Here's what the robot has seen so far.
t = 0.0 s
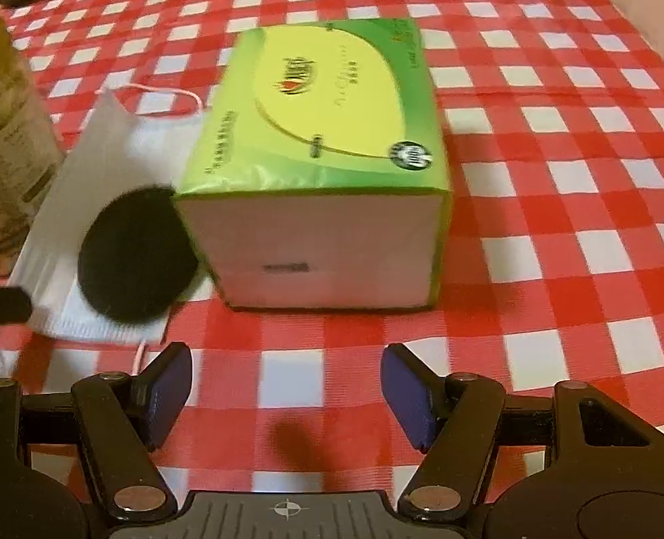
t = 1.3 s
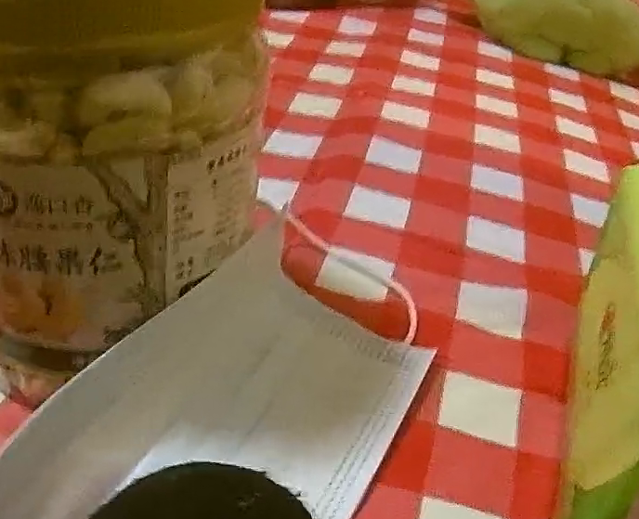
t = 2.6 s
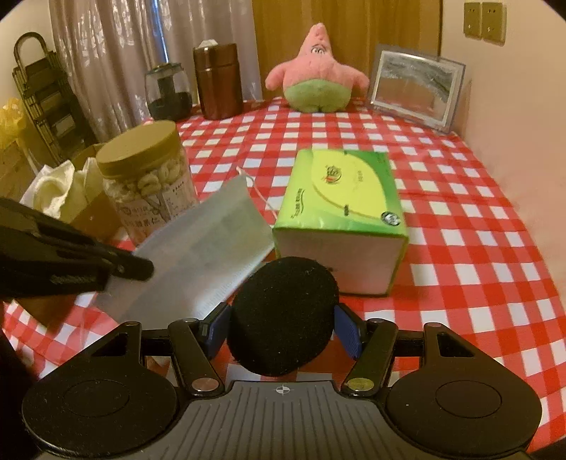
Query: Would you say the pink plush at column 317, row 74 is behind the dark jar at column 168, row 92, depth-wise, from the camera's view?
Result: no
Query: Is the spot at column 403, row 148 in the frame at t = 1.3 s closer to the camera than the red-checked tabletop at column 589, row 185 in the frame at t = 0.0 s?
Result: no
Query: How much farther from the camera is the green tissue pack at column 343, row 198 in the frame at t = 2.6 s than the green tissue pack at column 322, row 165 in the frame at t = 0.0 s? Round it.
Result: 1 inch
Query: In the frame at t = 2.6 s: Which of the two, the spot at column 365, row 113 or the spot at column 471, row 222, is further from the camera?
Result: the spot at column 365, row 113
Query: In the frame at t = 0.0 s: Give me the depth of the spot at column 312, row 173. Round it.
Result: 7 inches
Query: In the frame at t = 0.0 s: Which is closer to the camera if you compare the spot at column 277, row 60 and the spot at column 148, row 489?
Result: the spot at column 148, row 489
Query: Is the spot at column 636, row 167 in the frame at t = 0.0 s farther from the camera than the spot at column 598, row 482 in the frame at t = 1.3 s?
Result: yes
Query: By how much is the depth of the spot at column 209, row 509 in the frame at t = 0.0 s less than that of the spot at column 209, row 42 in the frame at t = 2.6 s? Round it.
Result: 35 inches
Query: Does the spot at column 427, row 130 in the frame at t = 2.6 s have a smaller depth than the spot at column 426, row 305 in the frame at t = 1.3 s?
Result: no
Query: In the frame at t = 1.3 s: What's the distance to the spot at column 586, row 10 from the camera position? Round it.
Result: 19 inches
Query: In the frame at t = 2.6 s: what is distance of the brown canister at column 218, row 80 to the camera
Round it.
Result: 21 inches
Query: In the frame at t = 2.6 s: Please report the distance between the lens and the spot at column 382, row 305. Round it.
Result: 9 inches
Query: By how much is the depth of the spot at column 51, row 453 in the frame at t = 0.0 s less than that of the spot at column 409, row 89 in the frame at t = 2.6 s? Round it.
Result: 11 inches
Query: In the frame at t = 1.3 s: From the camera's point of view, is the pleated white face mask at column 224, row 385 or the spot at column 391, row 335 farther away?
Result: the spot at column 391, row 335
